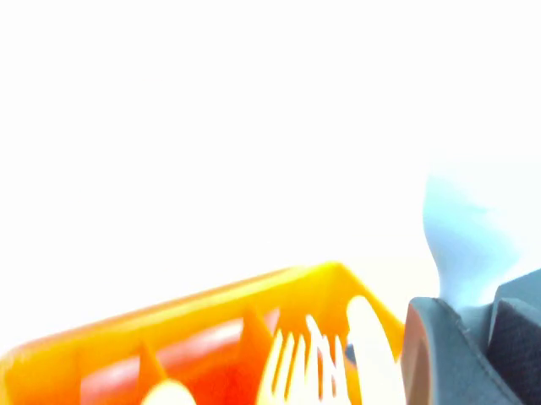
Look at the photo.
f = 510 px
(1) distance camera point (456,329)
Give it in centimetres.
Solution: 9.5 cm
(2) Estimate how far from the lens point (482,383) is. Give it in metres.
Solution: 0.078 m
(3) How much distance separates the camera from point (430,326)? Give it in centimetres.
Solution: 9.6 cm
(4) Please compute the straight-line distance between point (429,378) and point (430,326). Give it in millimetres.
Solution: 17 mm
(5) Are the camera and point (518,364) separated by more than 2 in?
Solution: Yes
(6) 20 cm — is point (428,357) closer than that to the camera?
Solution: Yes
